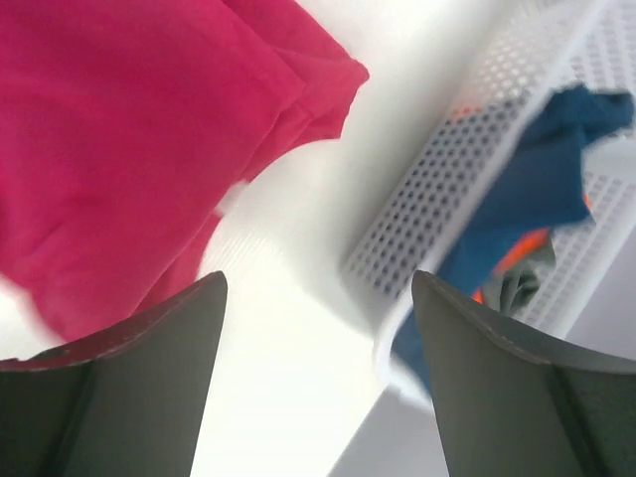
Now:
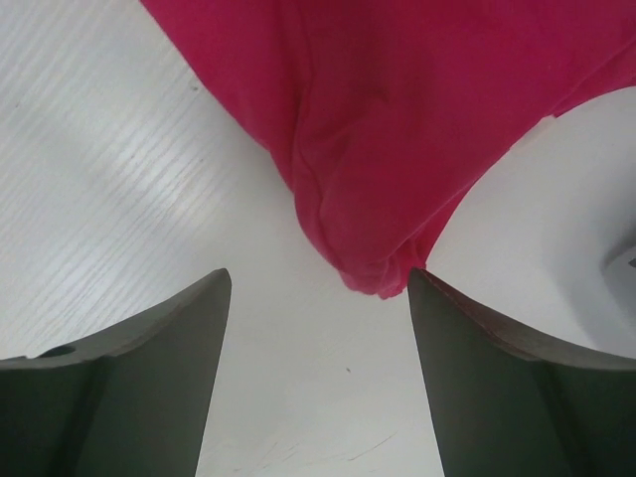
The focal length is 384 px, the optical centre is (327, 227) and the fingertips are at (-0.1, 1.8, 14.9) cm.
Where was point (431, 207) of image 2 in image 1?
[161, 263]
